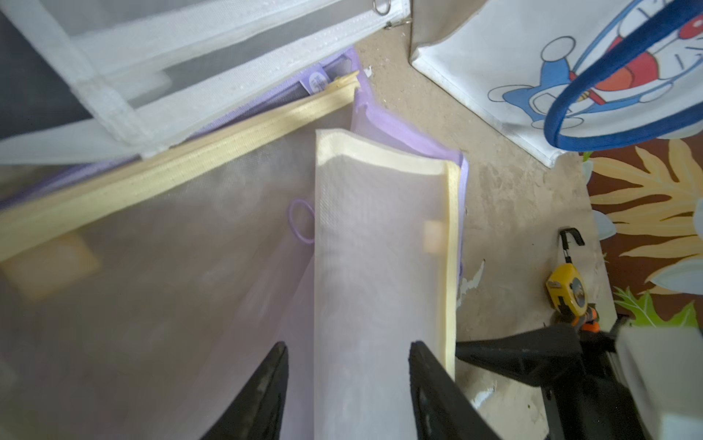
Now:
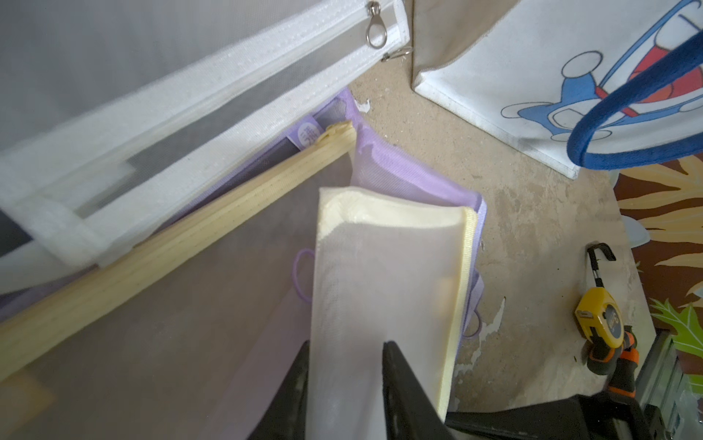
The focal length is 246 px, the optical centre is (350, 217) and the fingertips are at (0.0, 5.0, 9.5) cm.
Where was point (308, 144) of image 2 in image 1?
[317, 91]
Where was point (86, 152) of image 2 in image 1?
[139, 51]
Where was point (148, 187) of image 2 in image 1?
[185, 94]
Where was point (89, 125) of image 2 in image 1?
[142, 30]
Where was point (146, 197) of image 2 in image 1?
[184, 102]
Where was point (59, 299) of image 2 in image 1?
[109, 177]
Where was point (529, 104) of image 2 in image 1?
[512, 86]
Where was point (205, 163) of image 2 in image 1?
[233, 84]
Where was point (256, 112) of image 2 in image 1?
[277, 50]
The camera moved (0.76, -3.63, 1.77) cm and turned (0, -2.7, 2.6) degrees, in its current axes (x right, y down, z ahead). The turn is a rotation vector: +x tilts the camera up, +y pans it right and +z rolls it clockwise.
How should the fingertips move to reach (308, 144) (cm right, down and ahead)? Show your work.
In image 1: (317, 91)
Lens distortion: small, but non-square pixels can throw off triangulation
Depth ≈ 14.2 cm
Right of the camera ≈ -2.4 cm
Down from the camera ≈ -3.9 cm
From the fingertips = (right, down, depth) - fingertips = (-2.4, -3.9, 14.2) - (0.0, 5.0, 9.5) = (-2.4, -8.9, 4.7) cm
Between the fingers? no
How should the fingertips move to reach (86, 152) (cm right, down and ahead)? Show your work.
In image 1: (139, 51)
Lens distortion: small, but non-square pixels can throw off triangulation
Depth ≈ 8.2 cm
Right of the camera ≈ -8.8 cm
Down from the camera ≈ -2.0 cm
From the fingertips = (right, down, depth) - fingertips = (-8.8, -2.0, 8.2) - (0.0, 5.0, 9.5) = (-8.8, -7.0, -1.3) cm
Between the fingers? no
